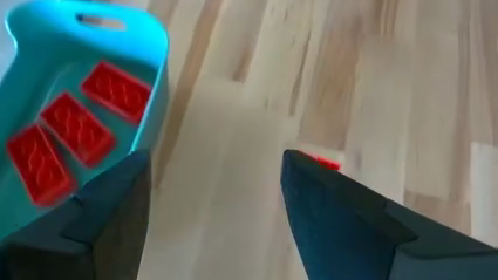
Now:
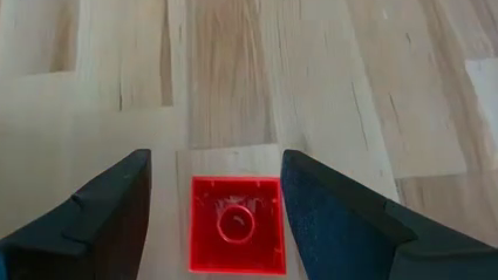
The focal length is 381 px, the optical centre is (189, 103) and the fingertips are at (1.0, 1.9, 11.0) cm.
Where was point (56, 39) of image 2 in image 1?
[238, 63]
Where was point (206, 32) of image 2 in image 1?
[323, 81]
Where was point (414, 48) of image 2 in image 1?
[442, 126]
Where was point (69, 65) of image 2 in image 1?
[242, 78]
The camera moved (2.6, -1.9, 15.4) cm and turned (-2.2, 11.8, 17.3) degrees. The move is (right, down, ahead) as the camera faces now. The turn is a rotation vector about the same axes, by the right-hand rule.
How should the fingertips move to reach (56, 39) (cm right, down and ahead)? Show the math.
Match in image 1: (238, 63)
Lens distortion: small
Without the rotation = (238, 63) rotated by (2.2, -11.8, -17.3) degrees = (144, 47)
Shift in x = 144 - 56 = 88 px
Pixels from centre = 144 - 189 = -45 px
Depth = (focal length * move right - pixels from centre * move ahead) / shift = (381 * 2.6 - (-45) * 15.4) / 88 = (990.6 - (-693)) / 88 = 1683.6 / 88 = 19.1 cm
Right of the camera = (x - centre x) * depth / focal length = (56 - 189) * 19.1 / 381 = -6.7 cm
Down from the camera = (y - centre y) * depth / focal length = (39 - 103) * 19.1 / 381 = -3.2 cm
Offset = (right, down, depth) - fingertips = (-6.7, -3.2, 19.1) - (1.0, 1.9, 11.0) = (-7.7, -5.1, 8.1) cm
Between the fingers? no
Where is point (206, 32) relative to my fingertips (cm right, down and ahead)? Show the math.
Match in image 1: (323, 81)
Lens distortion: small
Without the rotation = (323, 81) rotated by (2.2, -11.8, -17.3) degrees = (227, 42)
Shift in x = 227 - 206 = 21 px
Pixels from centre = 227 - 189 = 38 px
Depth = (focal length * move right - pixels from centre * move ahead) / shift = (381 * 2.6 - 38 * 15.4) / 21 = (990.6 - 585.2) / 21 = 405.4 / 21 = 19.3 cm
Right of the camera = (x - centre x) * depth / focal length = (206 - 189) * 19.3 / 381 = 0.9 cm
Down from the camera = (y - centre y) * depth / focal length = (32 - 103) * 19.3 / 381 = -3.6 cm
Offset = (right, down, depth) - fingertips = (0.9, -3.6, 19.3) - (1.0, 1.9, 11.0) = (-0.1, -5.5, 8.3) cm
Between the fingers? no
